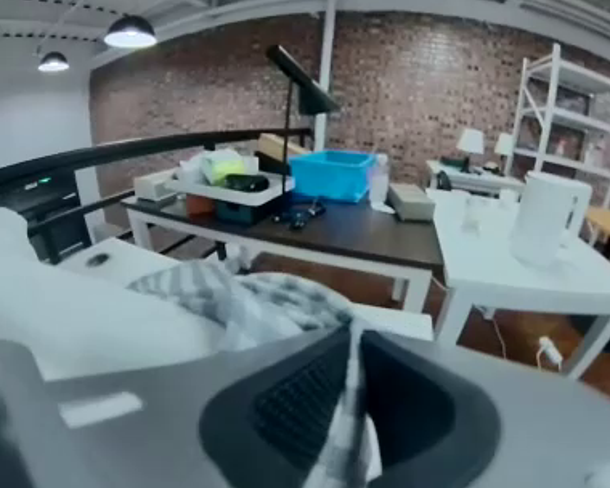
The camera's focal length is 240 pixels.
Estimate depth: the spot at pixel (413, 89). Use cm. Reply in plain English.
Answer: The spot at pixel (413, 89) sits 204.1 cm from the camera.
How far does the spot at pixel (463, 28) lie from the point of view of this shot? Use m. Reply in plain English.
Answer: The distance from the camera to the spot at pixel (463, 28) is 1.545 m.
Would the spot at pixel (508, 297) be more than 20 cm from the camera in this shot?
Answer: Yes
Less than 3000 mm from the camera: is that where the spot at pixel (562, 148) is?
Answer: Yes
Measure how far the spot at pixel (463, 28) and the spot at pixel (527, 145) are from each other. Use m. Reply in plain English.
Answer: The distance from the spot at pixel (463, 28) to the spot at pixel (527, 145) is 1.441 m.
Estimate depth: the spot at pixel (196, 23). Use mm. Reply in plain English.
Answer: From the lens, the spot at pixel (196, 23) is about 2649 mm away.
